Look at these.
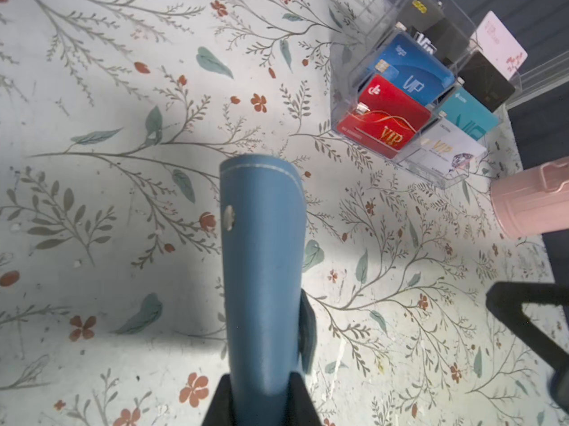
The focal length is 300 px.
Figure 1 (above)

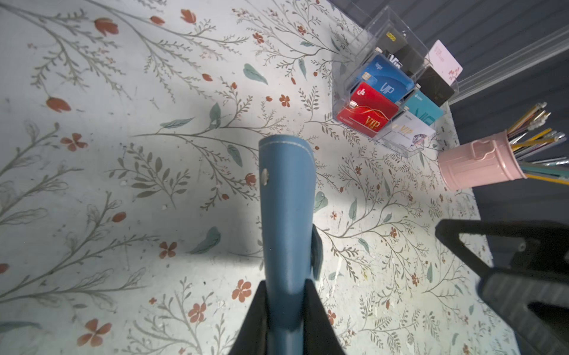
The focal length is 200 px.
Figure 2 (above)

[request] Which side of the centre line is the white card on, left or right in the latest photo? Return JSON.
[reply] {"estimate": "right"}
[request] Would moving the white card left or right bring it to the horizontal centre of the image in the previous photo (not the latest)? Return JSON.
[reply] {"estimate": "left"}
